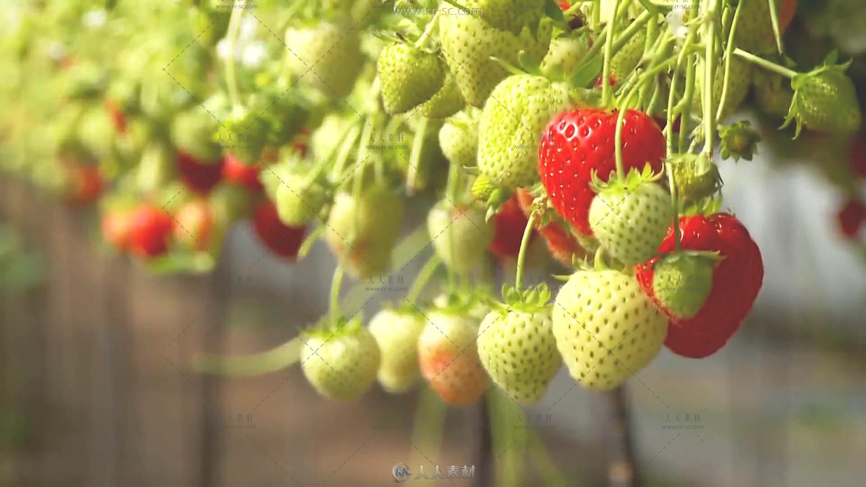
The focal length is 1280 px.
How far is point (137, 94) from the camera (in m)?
0.755
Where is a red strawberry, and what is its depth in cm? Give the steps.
Position in the image: (725, 282)
Edge pixels: (697, 357), (725, 213)
Span in the image = sqrt((725 - 697)**2 + (357 - 213)**2) = 147 px
Real span ~ 4.2 cm
Distance from the camera = focal length * real span / span in the image = 1280 * 4.2 / 147 = 36.6 cm
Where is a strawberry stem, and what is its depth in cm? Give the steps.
Position in the image: (524, 250)
Edge pixels: (516, 287), (532, 211)
Span in the image = sqrt((532 - 516)**2 + (287 - 211)**2) = 78 px
Real span ~ 2.3 cm
Distance from the camera = focal length * real span / span in the image = 1280 * 2.3 / 78 = 37.7 cm
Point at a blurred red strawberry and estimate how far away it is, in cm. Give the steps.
Position in the image: (277, 232)
Edge pixels: (255, 208), (297, 255)
Span in the image = sqrt((297 - 255)**2 + (255 - 208)**2) = 63 px
Real span ~ 3.4 cm
Distance from the camera = focal length * real span / span in the image = 1280 * 3.4 / 63 = 69.1 cm
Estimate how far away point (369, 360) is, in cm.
45.9
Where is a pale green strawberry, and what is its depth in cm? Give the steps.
Position in the image: (606, 328)
Edge pixels: (590, 270), (622, 383)
Span in the image = sqrt((622 - 590)**2 + (383 - 270)**2) = 117 px
Real span ~ 3.2 cm
Distance from the camera = focal length * real span / span in the image = 1280 * 3.2 / 117 = 35.0 cm
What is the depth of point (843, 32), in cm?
48.4
